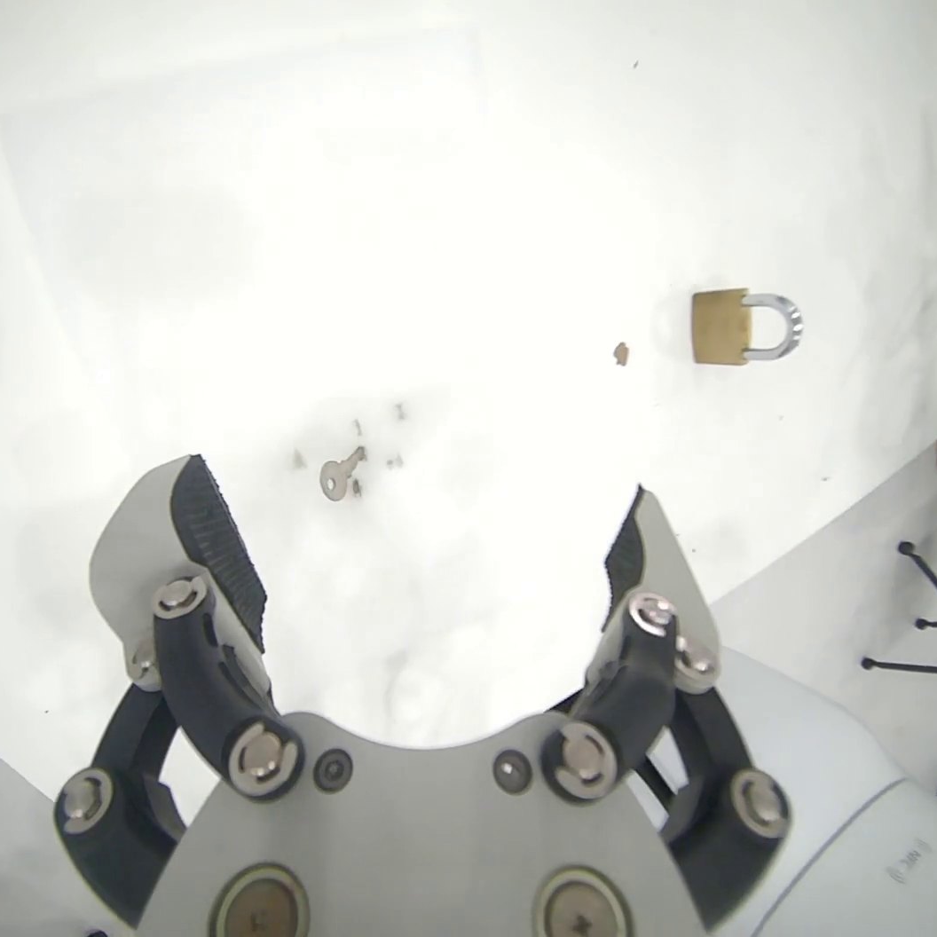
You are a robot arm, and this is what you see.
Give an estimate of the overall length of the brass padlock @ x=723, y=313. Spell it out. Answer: Two inches.
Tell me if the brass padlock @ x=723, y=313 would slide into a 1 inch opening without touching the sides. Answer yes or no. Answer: No.
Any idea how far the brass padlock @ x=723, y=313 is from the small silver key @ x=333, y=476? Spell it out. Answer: Ten inches.
